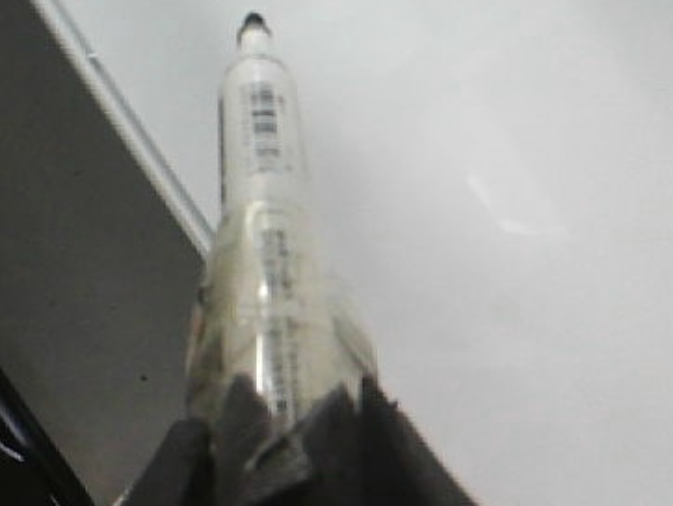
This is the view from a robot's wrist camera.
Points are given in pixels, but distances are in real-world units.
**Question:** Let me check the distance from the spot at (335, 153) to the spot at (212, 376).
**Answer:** ~28.8 centimeters

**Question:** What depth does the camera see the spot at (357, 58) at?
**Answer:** ~36.6 centimeters

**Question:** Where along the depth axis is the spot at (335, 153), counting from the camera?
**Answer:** ~39.2 centimeters

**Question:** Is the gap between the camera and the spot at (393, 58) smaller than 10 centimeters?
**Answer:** No

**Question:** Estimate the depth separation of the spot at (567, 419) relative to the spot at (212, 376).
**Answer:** ~26.3 centimeters

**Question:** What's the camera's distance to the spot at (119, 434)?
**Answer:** ~110.2 centimeters

